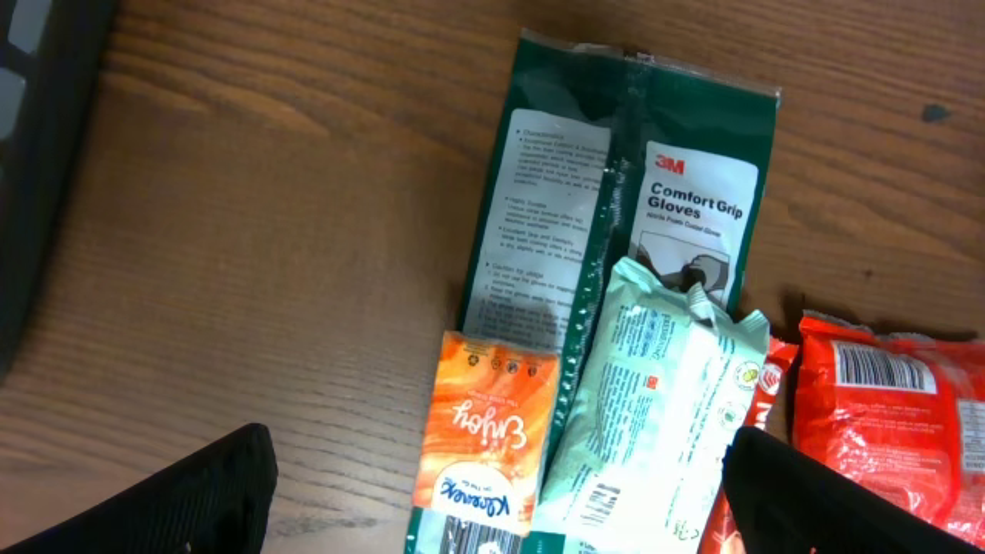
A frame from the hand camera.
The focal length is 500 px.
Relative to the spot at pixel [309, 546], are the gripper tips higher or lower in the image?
In the image, the gripper tips appear higher than the spot at pixel [309, 546].
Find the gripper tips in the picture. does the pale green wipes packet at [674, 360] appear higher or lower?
The pale green wipes packet at [674, 360] is higher in the picture.
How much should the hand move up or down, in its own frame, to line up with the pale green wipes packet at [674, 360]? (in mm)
The gripper's vertical error to the pale green wipes packet at [674, 360], expressed in its own frame, is 54 mm down.
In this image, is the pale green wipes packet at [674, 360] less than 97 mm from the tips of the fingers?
Nope.
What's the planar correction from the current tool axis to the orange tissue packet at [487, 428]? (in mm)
Aligning the claw with the orange tissue packet at [487, 428] in the end effector's frame takes 3 mm left and 72 mm down.
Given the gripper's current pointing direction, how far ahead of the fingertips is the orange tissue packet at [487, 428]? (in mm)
The along-axis distance from the fingertips to the orange tissue packet at [487, 428] works out to 85 mm.
